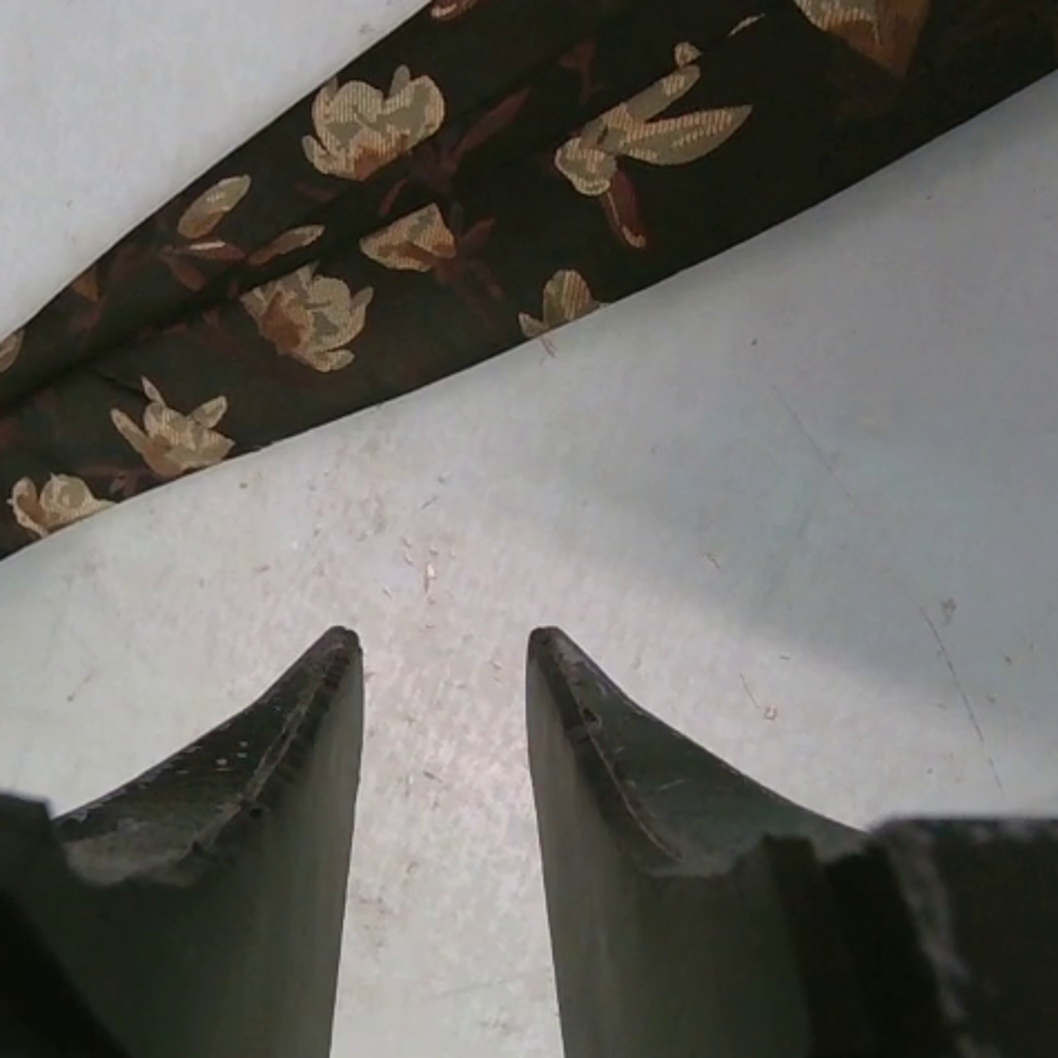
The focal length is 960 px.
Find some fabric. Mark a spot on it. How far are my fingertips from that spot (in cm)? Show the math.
Where the fingertips would meet: at (440, 651), depth ≈ 14.9 cm
Fabric: at (557, 143), depth ≈ 17.6 cm
Forward = object depth - fingertip depth = 17.6 - 14.9 = 2.7 cm
Right of the fingertips ≈ 2.2 cm
Down from the fingertips ≈ -9.0 cm
Straight-line distance = sqrt(forward^2 + right^2 + down^2) = sqrt(2.7^2 + 2.2^2 + (-9.0)^2) = 9.7 cm
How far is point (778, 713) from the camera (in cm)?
18.3
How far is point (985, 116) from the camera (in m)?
0.157
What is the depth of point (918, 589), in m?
0.170
